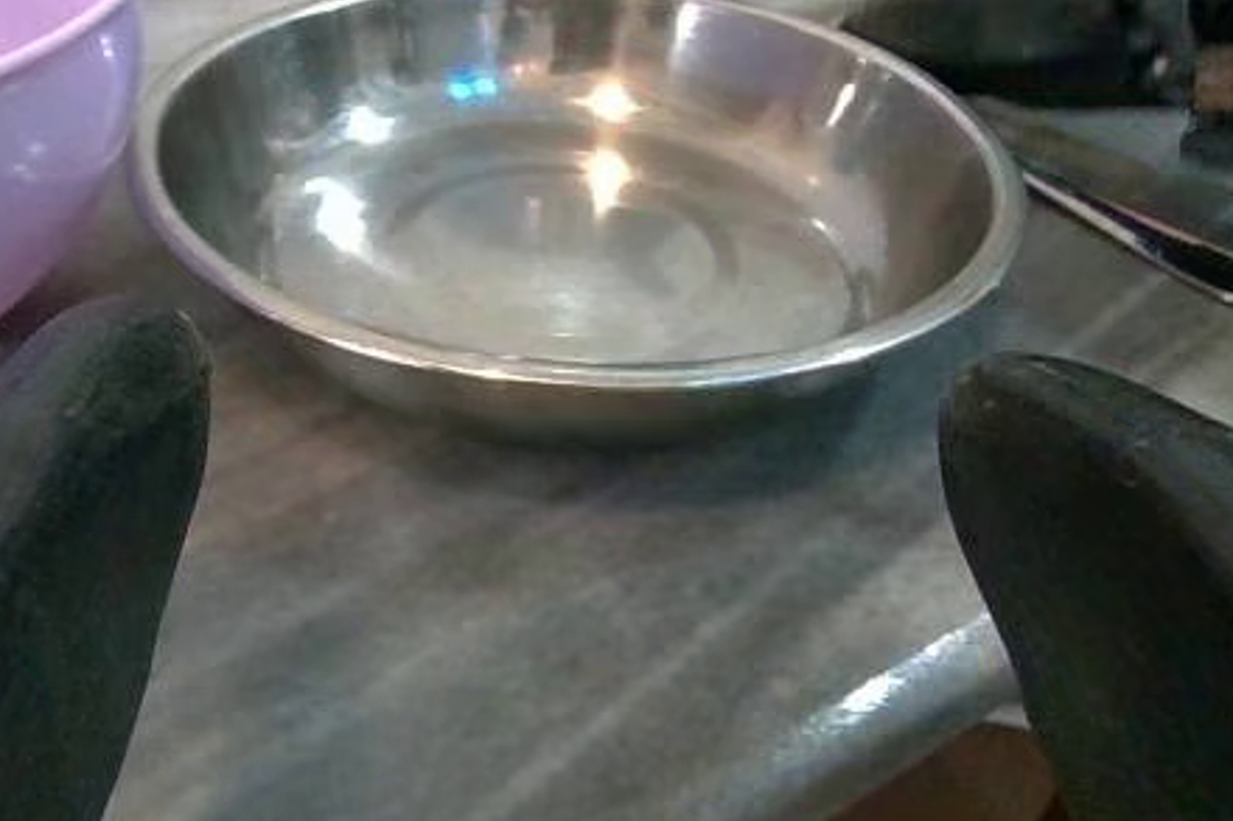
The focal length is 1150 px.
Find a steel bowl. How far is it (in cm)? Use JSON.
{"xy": [567, 214], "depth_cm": 24.1}
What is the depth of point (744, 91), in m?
0.259
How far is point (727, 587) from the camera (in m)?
0.166
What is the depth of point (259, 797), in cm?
13.6
